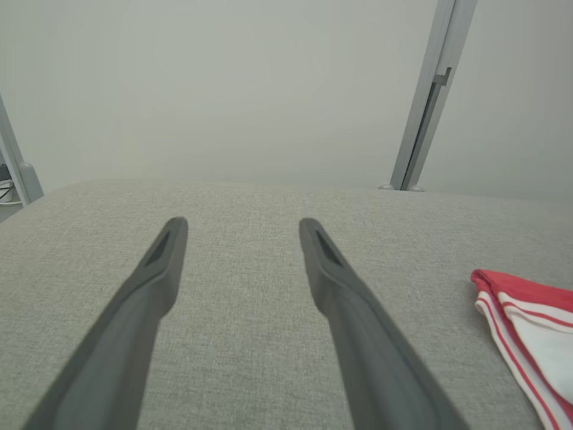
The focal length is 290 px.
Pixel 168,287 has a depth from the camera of 7.9 cm.
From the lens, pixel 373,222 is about 34.6 cm away.
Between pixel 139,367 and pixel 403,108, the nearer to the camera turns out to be pixel 139,367.
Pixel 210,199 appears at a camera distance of 37.6 cm.
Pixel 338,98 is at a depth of 64.5 cm.
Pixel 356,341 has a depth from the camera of 6.7 cm.
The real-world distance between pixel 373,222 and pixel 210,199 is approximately 20.3 cm.
